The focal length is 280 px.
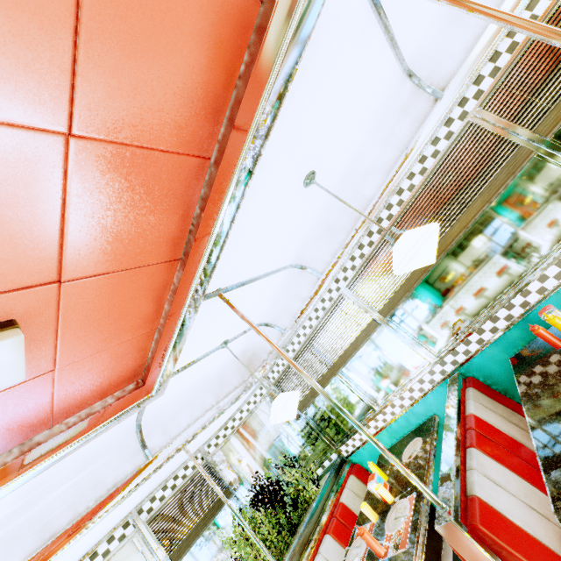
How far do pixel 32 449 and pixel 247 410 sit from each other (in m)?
3.03

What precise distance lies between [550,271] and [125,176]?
3.13 m

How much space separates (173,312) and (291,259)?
1529 mm

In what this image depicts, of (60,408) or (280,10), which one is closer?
(280,10)

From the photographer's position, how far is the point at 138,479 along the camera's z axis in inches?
102

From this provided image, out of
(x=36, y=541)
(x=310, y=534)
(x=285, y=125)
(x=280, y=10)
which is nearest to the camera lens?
(x=280, y=10)

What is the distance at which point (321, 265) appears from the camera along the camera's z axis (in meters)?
3.31

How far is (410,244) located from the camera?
5.80 feet

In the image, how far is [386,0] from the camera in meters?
1.55

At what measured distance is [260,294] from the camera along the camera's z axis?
3100mm

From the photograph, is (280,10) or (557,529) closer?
(280,10)

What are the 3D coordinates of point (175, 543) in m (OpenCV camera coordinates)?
(-1.18, 2.96, 3.17)

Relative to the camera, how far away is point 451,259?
2713 mm

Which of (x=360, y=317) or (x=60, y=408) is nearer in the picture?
(x=60, y=408)

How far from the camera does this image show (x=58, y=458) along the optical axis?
1850 millimetres

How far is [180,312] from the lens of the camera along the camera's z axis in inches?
74.9

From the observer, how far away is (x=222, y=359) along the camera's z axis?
3.57m

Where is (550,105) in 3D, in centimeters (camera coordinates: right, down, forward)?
(202, -131, 210)

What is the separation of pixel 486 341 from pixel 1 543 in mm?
4151

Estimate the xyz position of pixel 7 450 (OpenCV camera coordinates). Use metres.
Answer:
(-1.70, 1.06, 1.75)

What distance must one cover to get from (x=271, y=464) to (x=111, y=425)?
290cm

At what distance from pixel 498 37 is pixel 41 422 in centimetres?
421

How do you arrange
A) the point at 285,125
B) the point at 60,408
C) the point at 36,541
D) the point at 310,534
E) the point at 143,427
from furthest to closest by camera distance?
the point at 310,534, the point at 143,427, the point at 36,541, the point at 60,408, the point at 285,125
